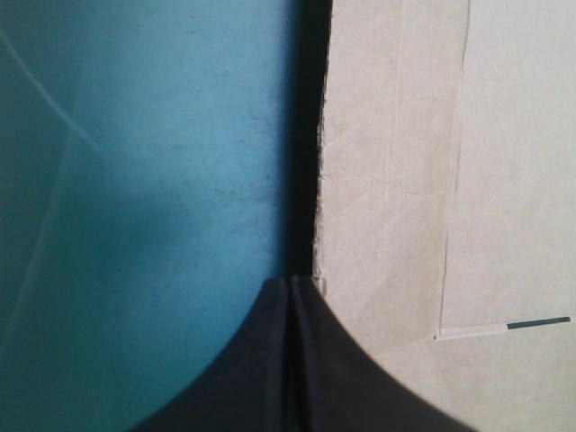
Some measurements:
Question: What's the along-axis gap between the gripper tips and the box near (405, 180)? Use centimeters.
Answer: Approximately 12.8 centimeters.

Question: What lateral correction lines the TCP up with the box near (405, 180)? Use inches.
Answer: Best guess: 2.6 inches to the right.

